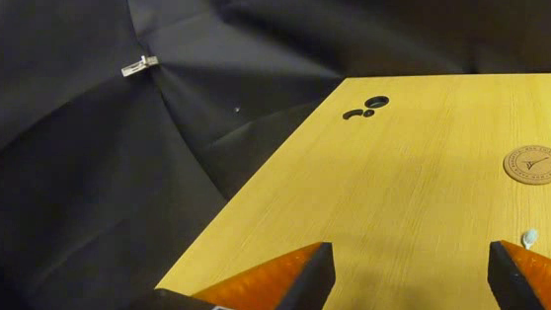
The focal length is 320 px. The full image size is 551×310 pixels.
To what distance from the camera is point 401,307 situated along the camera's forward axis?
0.897 feet

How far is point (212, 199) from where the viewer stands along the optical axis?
2.918 ft

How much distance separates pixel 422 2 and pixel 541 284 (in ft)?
2.001

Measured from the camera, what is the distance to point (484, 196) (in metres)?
0.335

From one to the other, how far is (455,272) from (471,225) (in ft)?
0.249

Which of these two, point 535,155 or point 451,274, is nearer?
point 451,274

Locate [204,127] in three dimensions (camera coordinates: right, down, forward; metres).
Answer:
(-0.190, -0.072, 0.826)

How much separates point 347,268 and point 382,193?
0.136m

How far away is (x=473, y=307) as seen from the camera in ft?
0.767

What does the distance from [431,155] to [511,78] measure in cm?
34.0

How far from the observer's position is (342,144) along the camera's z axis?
55.4 centimetres

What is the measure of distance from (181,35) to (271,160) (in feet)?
1.418

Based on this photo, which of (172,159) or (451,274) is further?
(172,159)

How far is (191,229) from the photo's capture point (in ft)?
2.704

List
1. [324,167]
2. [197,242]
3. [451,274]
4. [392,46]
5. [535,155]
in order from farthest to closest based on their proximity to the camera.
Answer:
[392,46] > [324,167] > [197,242] > [535,155] > [451,274]

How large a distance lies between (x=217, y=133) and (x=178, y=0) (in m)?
0.394

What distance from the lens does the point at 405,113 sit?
564mm

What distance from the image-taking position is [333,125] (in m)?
0.616

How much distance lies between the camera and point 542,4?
362 millimetres

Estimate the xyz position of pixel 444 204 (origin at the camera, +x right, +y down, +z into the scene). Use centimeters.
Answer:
(20.8, 7.9, 35.7)

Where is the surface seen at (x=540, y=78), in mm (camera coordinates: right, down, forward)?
(556, -178, 479)

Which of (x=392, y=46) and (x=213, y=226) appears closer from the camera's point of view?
(x=213, y=226)

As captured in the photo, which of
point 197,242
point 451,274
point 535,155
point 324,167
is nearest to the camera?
point 451,274
